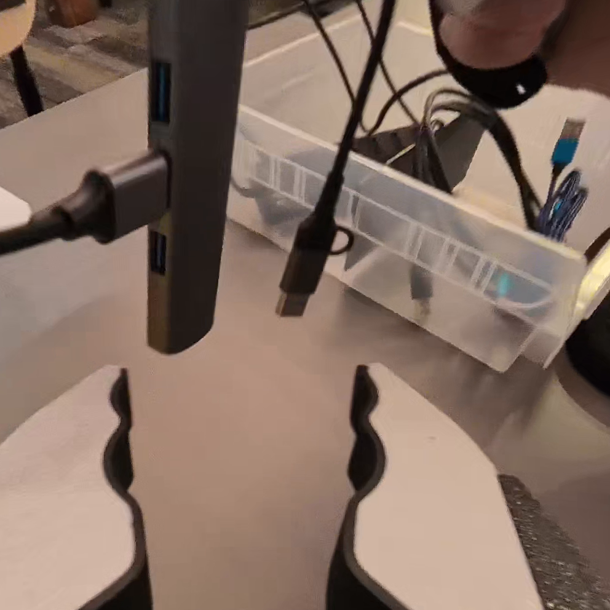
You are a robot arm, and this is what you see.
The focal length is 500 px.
Along the viewing direction, how far away is the spot at pixel [218, 314]? Roughly is fine. Don't use digits.
Thirty-six centimetres
Guess how far the spot at pixel [37, 249] is from the lens. Roughly is fine. Don't use digits.
Forty centimetres
How far is the spot at pixel [56, 511] from where the picture was taken? Roughly is fine. Don't use digits.
Seven centimetres
Depth to the spot at pixel [263, 248], please. Roughly is fine. Don't use digits.
Forty-two centimetres
Quick one: the spot at pixel [259, 572] or the spot at pixel [53, 180], which is farther out from the camera?
The spot at pixel [53, 180]
What's the depth to the spot at pixel [478, 401]? Roughly is fine. Don't use digits.
Thirty-three centimetres
